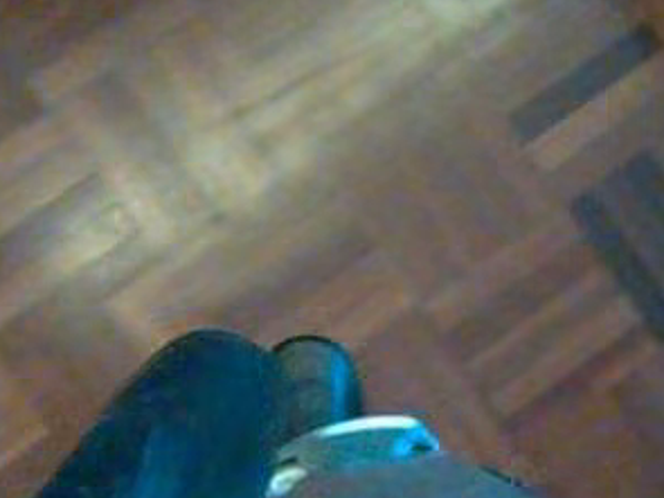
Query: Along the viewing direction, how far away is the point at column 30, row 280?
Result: 0.649m
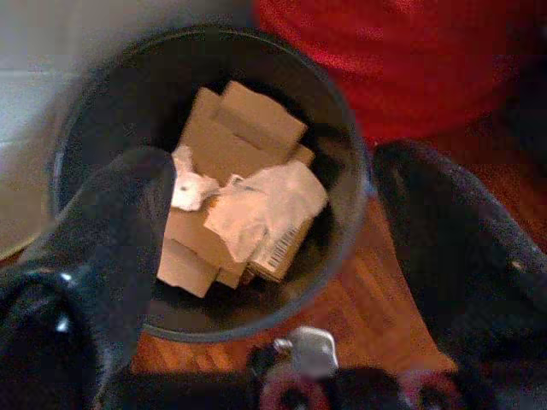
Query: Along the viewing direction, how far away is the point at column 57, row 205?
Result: 0.324m
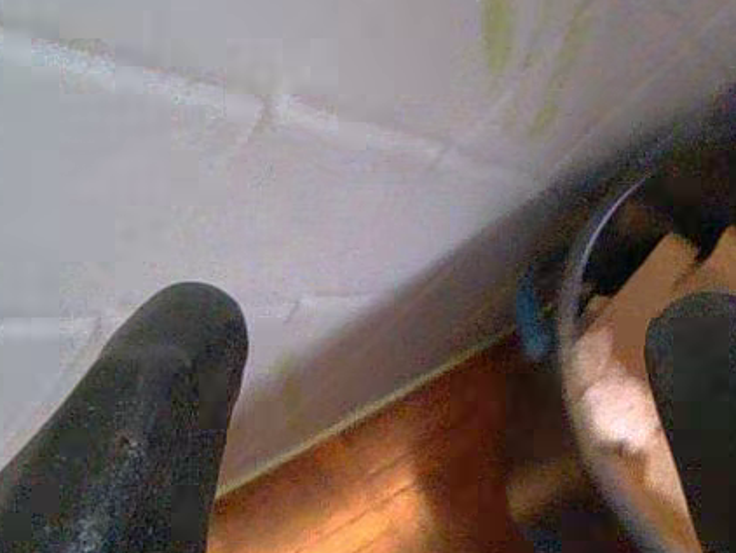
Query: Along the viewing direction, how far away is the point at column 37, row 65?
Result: 0.148m
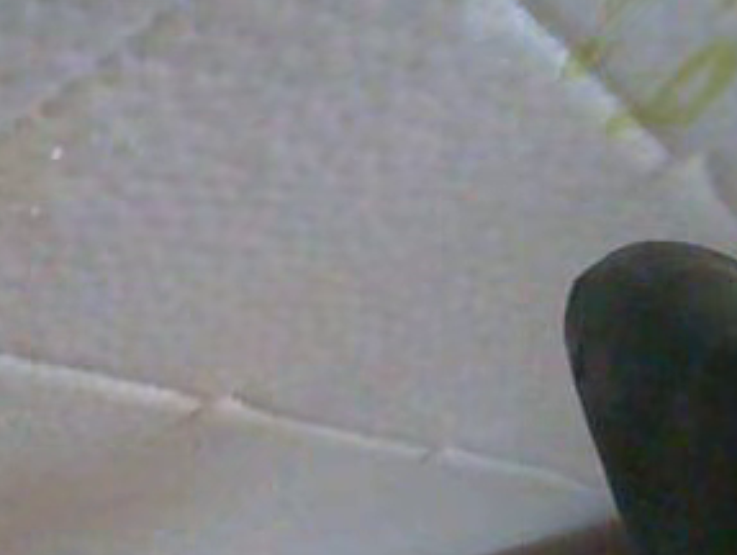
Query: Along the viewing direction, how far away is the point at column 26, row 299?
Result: 0.155m
